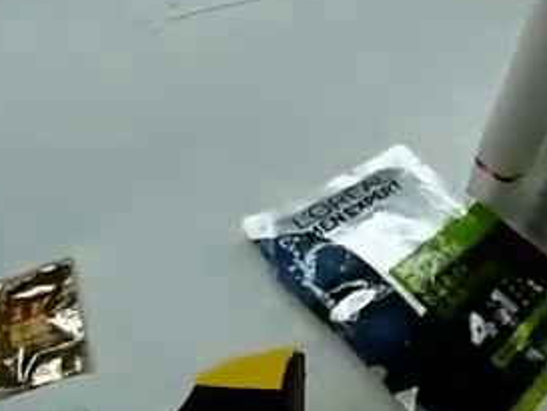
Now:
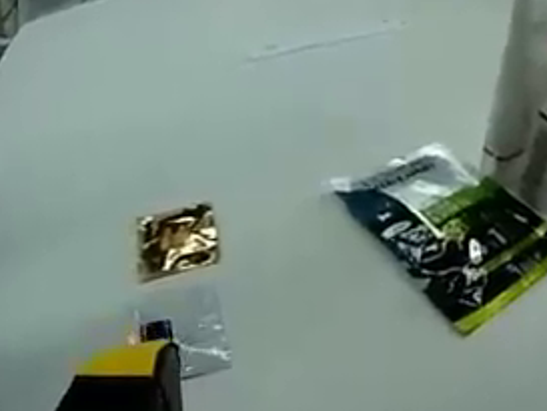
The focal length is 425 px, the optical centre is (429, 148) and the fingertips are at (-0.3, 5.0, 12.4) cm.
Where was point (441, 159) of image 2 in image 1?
[408, 174]
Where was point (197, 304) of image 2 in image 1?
out of view
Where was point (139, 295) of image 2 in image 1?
out of view
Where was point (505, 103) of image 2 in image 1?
[519, 101]
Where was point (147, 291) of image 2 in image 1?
out of view
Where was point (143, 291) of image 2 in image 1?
out of view
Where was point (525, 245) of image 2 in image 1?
[544, 313]
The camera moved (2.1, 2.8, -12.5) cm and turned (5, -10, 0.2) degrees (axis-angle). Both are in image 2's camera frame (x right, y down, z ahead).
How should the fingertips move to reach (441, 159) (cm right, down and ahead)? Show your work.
Match in image 1: (408, 174)
Lens distortion: small
With the camera's turn undone = (408, 174) rotated by (-5, 10, -0.2) degrees = (483, 212)
Disparity in y = 212 - 159 = 53 px
Pixels from centre = 212 - 148 = 64 px
Depth = (focal length × move down - pixels from centre × move ahead) / disparity = (425 × 2.8 - 64 × (-12.5)) / 53 = (1190 - (-800)) / 53 = 1990 / 53 = 37.5 cm
Right of the camera = (x - centre x) × depth / focal length = (441 - 429) × 37.5 / 425 = 1.1 cm
Down from the camera = (y - centre y) × depth / focal length = (159 - 148) × 37.5 / 425 = 1.0 cm
Offset = (right, down, depth) - fingertips = (1.1, 1.0, 37.5) - (-0.3, 5.0, 12.4) = (1.4, -4.0, 25.1) cm
Would the fingertips close on that exact spot? no
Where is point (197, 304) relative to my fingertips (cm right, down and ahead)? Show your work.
Match in image 1: out of view, so can't triangulate
Depth ≈ 22.9 cm
Right of the camera ≈ -14.8 cm
Down from the camera ≈ 9.9 cm
Offset = (right, down, depth) - fingertips = (-14.8, 9.9, 22.9) - (-0.3, 5.0, 12.4) = (-14.5, 4.9, 10.5) cm
Would the fingertips close on that exact spot? no
